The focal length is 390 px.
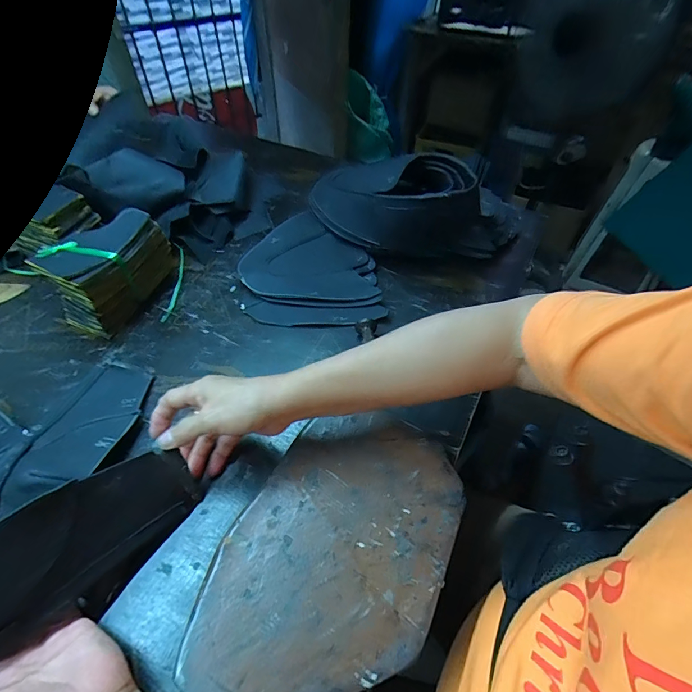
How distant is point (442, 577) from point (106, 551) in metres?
0.27

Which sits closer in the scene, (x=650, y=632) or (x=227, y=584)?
(x=650, y=632)

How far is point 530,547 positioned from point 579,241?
156.2cm

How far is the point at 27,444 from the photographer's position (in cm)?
36.1

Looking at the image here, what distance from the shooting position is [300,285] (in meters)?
0.55

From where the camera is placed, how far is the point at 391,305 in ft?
1.80

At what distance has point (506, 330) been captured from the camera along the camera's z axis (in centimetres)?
31.2

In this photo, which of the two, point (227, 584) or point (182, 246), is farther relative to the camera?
point (182, 246)

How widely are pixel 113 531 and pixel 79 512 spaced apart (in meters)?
0.03

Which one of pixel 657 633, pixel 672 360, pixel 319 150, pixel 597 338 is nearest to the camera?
pixel 657 633

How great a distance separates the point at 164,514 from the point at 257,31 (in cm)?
235.7

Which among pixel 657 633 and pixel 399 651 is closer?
pixel 657 633

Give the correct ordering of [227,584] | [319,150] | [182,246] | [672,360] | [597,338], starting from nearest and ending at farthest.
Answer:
[672,360], [597,338], [227,584], [182,246], [319,150]

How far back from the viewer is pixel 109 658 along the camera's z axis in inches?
10.50

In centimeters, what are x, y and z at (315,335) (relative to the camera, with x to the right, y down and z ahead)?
(-4.1, -1.5, 51.3)

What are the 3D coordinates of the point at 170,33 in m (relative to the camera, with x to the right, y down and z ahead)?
(-0.801, -1.426, 1.758)

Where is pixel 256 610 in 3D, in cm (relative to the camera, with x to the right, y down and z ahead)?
(-6.9, 20.4, 29.7)

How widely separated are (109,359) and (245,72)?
216.4 cm

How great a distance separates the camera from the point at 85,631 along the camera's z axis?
285 millimetres

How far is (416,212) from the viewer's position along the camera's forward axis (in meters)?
0.52

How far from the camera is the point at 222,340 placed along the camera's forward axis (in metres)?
0.51

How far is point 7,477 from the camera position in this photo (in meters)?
0.34

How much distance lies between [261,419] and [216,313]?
0.26 meters
